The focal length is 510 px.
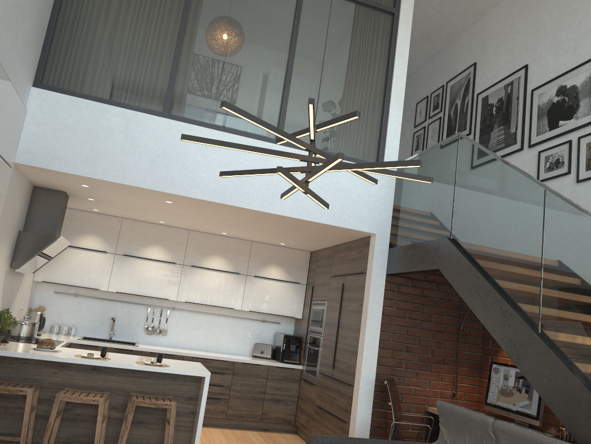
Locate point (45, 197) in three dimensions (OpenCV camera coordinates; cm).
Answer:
(-259, -25, 531)

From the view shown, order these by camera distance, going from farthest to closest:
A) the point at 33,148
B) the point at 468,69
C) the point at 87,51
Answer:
1. the point at 468,69
2. the point at 87,51
3. the point at 33,148

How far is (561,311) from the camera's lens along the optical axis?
3.08 metres

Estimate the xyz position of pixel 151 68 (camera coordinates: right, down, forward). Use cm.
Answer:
(-138, -147, 491)

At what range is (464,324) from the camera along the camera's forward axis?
5463 mm

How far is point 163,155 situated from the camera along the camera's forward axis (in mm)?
4773

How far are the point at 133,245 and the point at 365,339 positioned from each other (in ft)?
10.7

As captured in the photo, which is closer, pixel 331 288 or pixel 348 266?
pixel 348 266

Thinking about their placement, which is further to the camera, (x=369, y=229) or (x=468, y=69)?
(x=468, y=69)

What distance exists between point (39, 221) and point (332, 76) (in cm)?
340

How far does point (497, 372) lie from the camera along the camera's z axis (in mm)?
4957

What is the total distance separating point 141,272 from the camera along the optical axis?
6556 millimetres

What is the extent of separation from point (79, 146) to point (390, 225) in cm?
311

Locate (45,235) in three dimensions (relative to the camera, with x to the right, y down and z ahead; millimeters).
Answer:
(-2499, 130, 5111)

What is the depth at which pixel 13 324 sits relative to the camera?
205 inches

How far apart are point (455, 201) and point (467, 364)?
2022mm

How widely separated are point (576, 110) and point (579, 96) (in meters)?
0.13

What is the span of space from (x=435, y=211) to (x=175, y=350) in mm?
3730

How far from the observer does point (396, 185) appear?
5517mm

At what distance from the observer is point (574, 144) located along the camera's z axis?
187 inches

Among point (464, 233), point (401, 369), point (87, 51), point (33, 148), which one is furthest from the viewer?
point (401, 369)

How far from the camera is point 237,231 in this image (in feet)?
21.0

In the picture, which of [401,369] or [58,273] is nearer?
[401,369]
